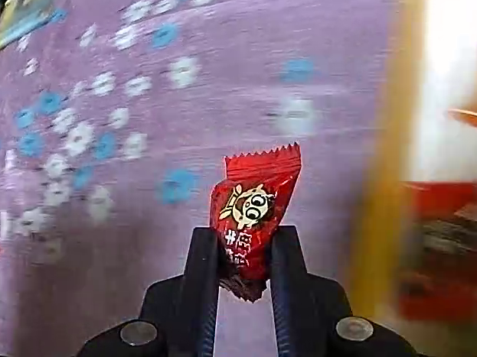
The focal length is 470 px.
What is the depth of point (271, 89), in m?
0.286
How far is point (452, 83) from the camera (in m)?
0.227
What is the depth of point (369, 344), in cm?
7.6
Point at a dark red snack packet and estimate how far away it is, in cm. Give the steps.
Position in the image: (250, 199)
Opposite edges: (224, 286), (264, 152)
Apparent size = √((264 − 224)² + (286 − 152)²) = 140 px
Real size ≈ 3.9 cm
Distance from the camera = focal length × real size ÷ apparent size = 470 × 3.9 ÷ 140 = 13.1 cm
